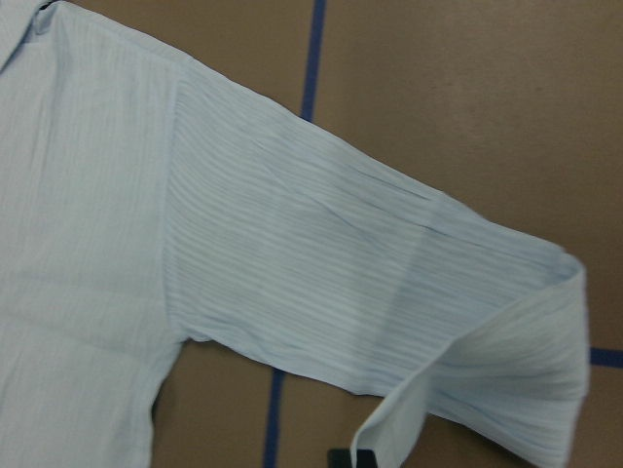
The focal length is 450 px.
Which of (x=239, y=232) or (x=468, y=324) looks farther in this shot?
(x=239, y=232)

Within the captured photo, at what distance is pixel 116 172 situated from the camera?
36.1 cm

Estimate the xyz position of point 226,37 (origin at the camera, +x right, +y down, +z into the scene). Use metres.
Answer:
(-0.069, -0.155, 0.358)

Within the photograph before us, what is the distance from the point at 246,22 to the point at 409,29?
128 mm

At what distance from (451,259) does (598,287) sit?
0.271ft

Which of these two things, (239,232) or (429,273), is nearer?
(429,273)

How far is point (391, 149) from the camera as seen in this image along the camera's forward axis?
30.6 cm

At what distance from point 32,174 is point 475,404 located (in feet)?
1.26

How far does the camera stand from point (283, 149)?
32.6 cm

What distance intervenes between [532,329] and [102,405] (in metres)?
0.29

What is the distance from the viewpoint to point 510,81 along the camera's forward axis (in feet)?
0.96

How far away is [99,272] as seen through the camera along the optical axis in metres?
0.34

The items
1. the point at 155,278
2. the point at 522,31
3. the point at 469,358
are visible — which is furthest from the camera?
the point at 155,278

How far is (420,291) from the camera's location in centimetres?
28.4

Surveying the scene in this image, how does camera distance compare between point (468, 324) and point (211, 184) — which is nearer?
point (468, 324)

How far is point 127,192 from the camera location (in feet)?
1.16

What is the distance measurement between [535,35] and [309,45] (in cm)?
15.5

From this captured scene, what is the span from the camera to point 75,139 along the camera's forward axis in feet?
1.24

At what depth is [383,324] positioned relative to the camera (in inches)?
11.31

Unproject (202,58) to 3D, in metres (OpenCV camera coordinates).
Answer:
(-0.088, -0.139, 0.360)

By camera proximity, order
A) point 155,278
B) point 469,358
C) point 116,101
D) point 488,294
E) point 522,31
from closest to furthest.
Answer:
point 469,358
point 488,294
point 522,31
point 155,278
point 116,101

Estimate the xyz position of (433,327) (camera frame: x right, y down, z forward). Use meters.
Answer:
(0.075, 0.058, 0.279)

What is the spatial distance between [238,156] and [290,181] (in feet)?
0.15
